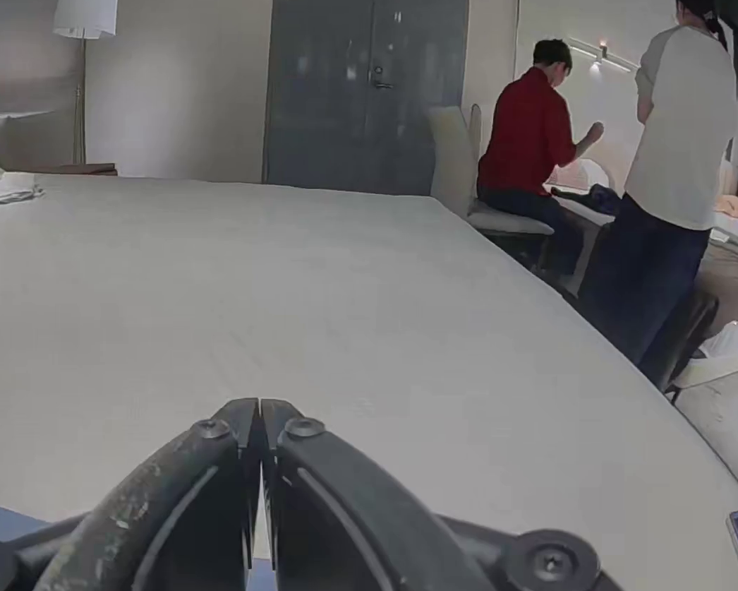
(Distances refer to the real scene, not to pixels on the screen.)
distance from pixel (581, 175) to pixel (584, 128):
78 cm.
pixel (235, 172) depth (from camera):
261 cm.
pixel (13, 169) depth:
143 cm.
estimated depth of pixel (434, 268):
78 cm.
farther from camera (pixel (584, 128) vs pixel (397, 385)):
Pixel (584, 128).
